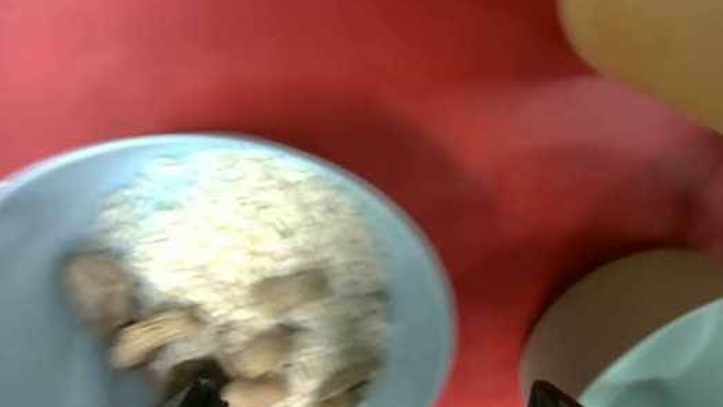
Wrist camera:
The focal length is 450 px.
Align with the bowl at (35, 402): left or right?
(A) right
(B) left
B
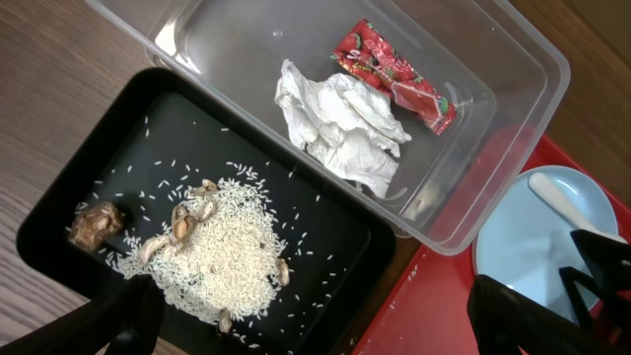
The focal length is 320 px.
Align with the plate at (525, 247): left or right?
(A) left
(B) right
B
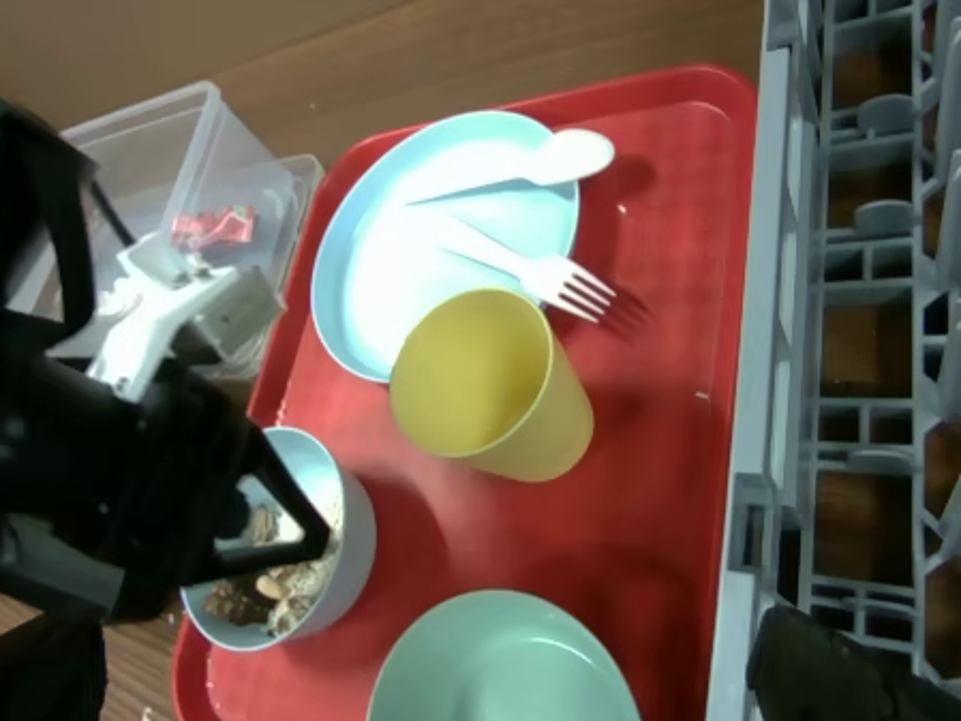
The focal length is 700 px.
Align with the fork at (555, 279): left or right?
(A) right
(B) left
A
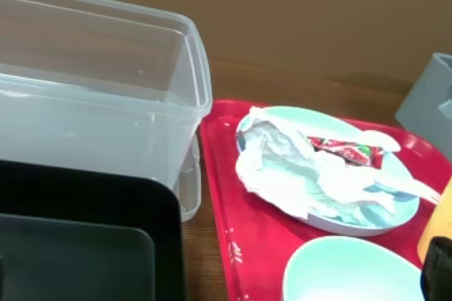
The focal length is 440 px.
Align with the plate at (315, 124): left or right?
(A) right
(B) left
A
